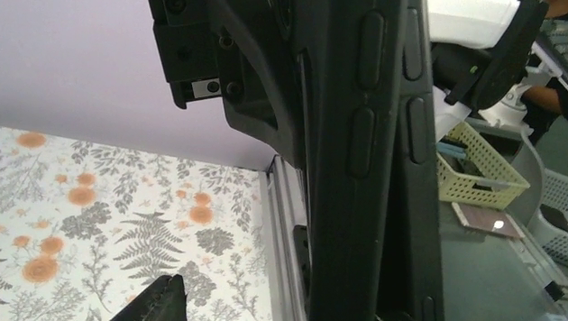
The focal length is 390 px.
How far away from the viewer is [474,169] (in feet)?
3.447

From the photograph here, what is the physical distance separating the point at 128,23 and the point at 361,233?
70.3 cm

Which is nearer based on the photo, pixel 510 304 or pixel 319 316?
pixel 319 316

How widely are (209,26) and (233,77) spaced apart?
22 mm

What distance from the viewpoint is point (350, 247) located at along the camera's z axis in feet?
0.239

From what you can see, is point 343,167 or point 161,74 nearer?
point 343,167

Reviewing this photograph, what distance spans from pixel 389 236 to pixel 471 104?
0.408m

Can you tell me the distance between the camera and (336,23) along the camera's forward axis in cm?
6.3

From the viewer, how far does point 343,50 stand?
0.064m

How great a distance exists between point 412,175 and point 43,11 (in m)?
0.748

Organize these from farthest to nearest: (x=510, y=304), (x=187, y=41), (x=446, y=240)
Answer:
(x=446, y=240)
(x=510, y=304)
(x=187, y=41)

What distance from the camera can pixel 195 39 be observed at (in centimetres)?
15.8

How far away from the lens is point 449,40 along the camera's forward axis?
1.213 ft

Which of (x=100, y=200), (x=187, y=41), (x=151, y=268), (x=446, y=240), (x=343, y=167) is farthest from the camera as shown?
(x=446, y=240)

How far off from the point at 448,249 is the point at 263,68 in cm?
76.9

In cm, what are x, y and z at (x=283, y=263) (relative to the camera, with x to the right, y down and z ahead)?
(-0.2, 16.6, 63.2)

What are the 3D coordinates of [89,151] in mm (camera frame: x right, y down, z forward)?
(-359, -16, 695)

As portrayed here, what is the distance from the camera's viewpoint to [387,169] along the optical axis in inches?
2.74

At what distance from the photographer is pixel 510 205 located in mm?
971

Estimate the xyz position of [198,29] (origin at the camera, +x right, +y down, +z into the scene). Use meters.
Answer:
(-0.035, -0.053, 0.156)

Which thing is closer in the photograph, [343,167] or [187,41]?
[343,167]

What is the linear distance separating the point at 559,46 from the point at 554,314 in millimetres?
471

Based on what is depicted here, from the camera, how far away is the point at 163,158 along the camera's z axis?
748 millimetres
